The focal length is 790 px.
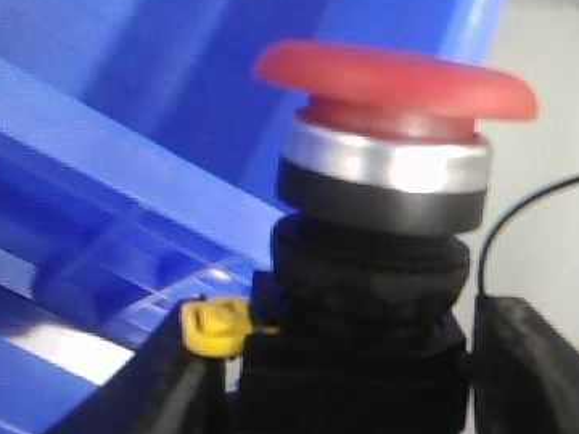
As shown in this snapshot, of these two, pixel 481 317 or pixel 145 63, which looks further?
pixel 145 63

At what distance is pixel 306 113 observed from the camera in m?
0.102

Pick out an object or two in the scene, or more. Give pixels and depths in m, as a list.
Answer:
- red mushroom-head push button [393,89]: 0.091 m

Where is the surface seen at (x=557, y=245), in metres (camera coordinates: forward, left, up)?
(1.435, -0.495, -0.052)

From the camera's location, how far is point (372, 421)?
106 mm

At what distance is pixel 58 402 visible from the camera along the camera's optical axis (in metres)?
0.163

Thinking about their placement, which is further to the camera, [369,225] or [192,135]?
[192,135]

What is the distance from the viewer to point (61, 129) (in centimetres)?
17.6

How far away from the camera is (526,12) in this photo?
1.601 metres

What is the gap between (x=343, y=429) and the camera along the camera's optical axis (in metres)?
0.107

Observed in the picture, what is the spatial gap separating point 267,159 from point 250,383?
25.9 centimetres

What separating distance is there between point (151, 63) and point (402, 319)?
289mm

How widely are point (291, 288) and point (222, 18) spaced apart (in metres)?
0.305

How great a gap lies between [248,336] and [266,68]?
0.035 m

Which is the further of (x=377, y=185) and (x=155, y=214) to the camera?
(x=155, y=214)

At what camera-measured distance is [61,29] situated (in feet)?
1.162

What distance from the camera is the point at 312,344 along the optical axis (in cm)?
10.4

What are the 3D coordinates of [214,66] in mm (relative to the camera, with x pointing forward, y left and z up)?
(380, 36, 73)
